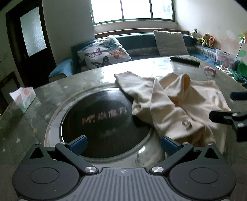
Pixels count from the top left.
Input: Check whether the spot at pixel [69, 120] lies at a greater depth than the spot at pixel [120, 90].
Output: No.
Input: Compare the spot at pixel [43, 113] with the spot at pixel [41, 140]: which one is closer to the camera?
Output: spot at pixel [41, 140]
Input: Find which of the dark round inset at pixel [99, 120] and the spot at pixel [200, 75] lies farther from the camera.
Output: spot at pixel [200, 75]
Input: In the actual world, the spot at pixel [120, 90] is how far from the dark round inset at pixel [99, 120] in millimeters?
Output: 134
